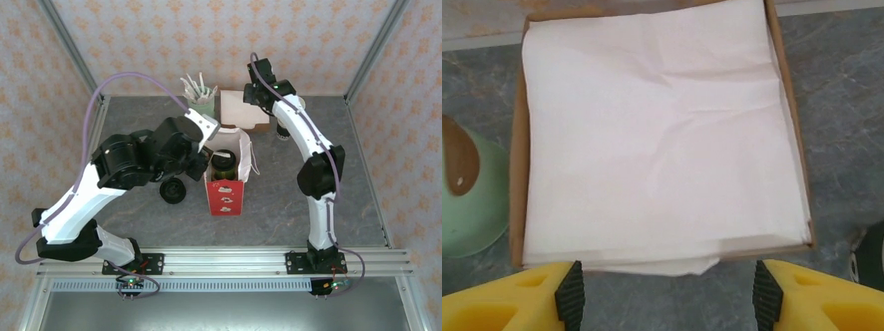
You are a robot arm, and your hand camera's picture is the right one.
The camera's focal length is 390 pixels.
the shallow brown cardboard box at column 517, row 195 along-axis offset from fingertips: 16.9 cm
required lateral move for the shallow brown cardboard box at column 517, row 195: left
